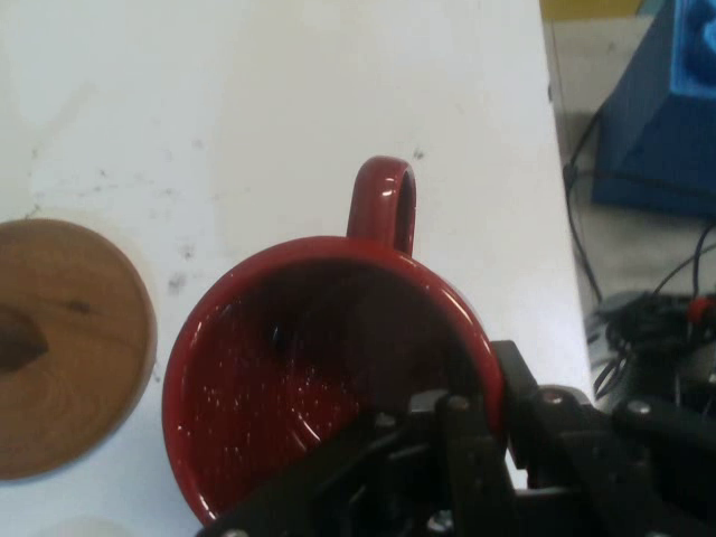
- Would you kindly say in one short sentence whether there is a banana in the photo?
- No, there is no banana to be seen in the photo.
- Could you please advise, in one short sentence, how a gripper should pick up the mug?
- Please grip it gently but firmly by the rim or the handle, and keep it steady while lifting.
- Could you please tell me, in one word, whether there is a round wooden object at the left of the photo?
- Yes
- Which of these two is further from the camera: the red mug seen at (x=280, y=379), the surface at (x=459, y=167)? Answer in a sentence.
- Comparing how far the red mug seen at (x=280, y=379) and the surface at (x=459, y=167) are from the camera, the farther is the surface at (x=459, y=167).
